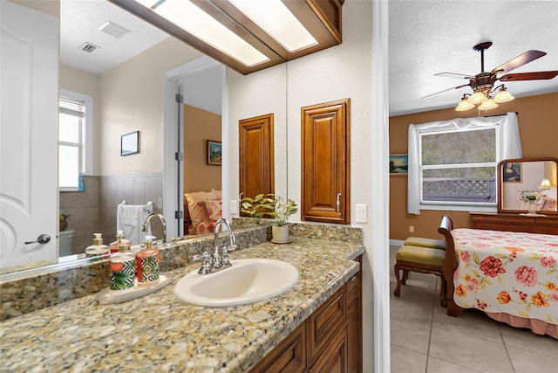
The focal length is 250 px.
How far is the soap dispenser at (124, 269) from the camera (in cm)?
82.1
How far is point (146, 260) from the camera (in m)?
0.883
